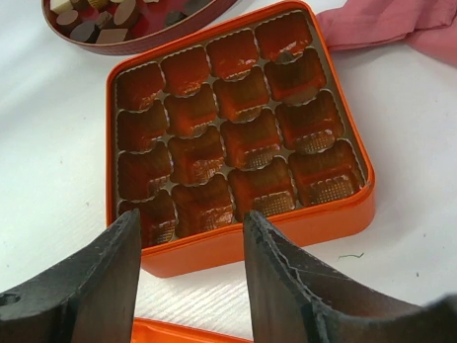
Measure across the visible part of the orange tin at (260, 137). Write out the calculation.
Physical span ≈ 18.2 cm
Edges: (106, 193), (348, 106)
Span in the image = √((348 − 106)² + (193 − 106)²) = 257 px
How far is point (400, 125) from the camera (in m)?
0.323
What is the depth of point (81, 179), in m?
0.413
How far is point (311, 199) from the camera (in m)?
0.309
